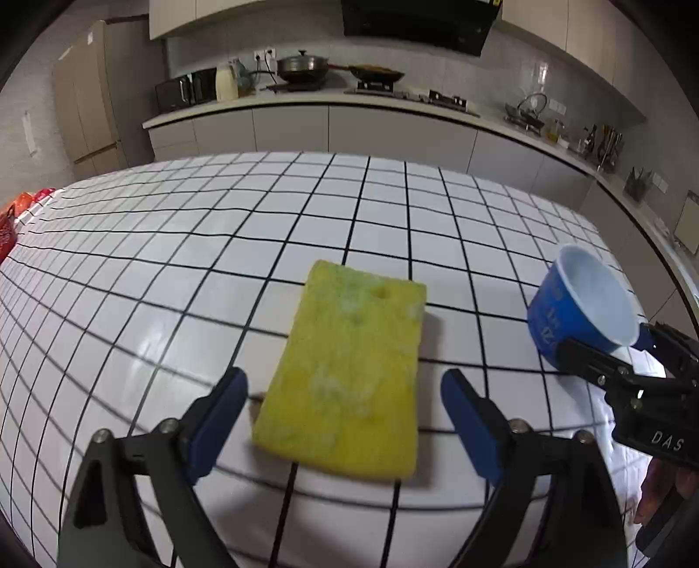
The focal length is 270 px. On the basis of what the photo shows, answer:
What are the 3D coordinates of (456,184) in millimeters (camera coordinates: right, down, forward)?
(141, -138, 284)

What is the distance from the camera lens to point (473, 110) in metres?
1.167

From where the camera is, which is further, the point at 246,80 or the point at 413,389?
the point at 246,80

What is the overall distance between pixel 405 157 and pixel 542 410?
139.1cm

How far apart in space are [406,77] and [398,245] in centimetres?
175.8

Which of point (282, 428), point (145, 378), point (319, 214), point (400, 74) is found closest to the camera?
point (282, 428)

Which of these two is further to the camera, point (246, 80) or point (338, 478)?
point (246, 80)

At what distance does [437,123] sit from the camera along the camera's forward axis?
3.422 ft

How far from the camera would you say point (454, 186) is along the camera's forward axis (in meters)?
0.279

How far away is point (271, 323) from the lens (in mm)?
153

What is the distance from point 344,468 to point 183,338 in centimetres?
12.0

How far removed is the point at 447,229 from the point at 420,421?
169 mm

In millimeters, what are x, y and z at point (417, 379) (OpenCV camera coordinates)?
(41, 43, 133)

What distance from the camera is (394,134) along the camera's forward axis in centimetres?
114.5

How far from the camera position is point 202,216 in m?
0.228

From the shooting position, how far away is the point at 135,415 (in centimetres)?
10.8

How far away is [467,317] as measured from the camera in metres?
0.159
